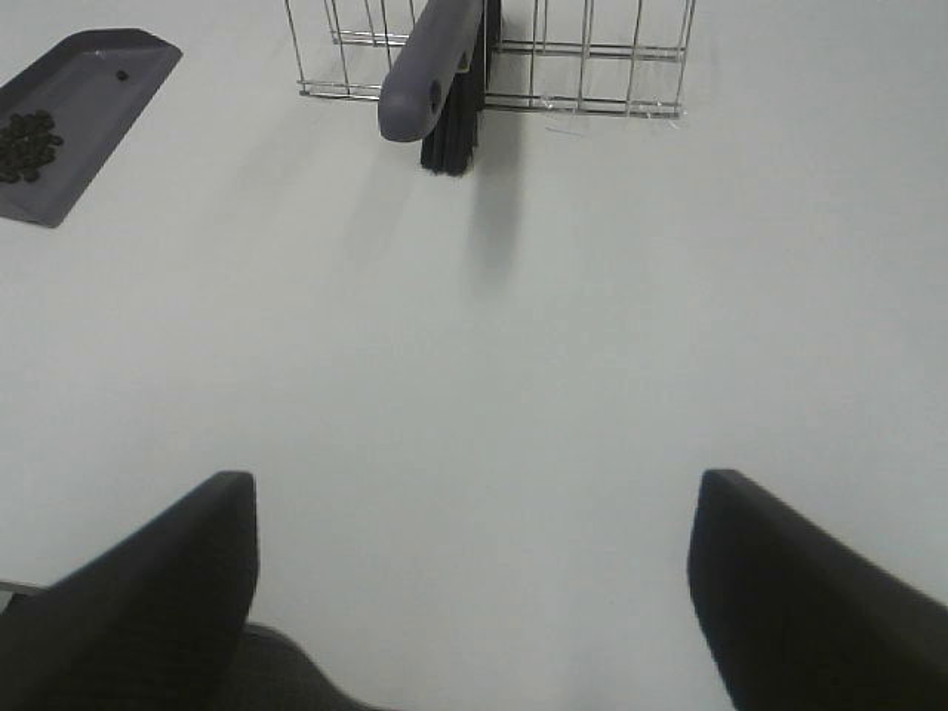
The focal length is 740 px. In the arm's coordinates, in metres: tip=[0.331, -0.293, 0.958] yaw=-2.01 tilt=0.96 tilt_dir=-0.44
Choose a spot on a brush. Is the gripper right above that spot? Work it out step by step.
Brush: pixel (437, 67)
Going straight down, the gripper lands: below the image
Offset right in the image ≈ -0.014 m
Offset up in the image ≈ 0.282 m
Image right, in the arm's axes = (cos(yaw), sin(yaw)) = (cos(-2.01), sin(-2.01)) = (-0.425, -0.905)
Image up, in the arm's axes = (-sin(yaw), cos(yaw)) = (0.905, -0.425)
Move = offset right · image right + offset up · image up = -0.014 · (-0.425, -0.905) + 0.282 · (0.905, -0.425) = (0.261, -0.107) m
Goal = tip + move = (0.331, -0.293) + (0.261, -0.107) = (0.592, -0.400) m
Length of the move = √(0.261² + (-0.107)²) = 0.282 m
Lined up (within 0.02 m)? 0.282 ≥ 0.02, so no
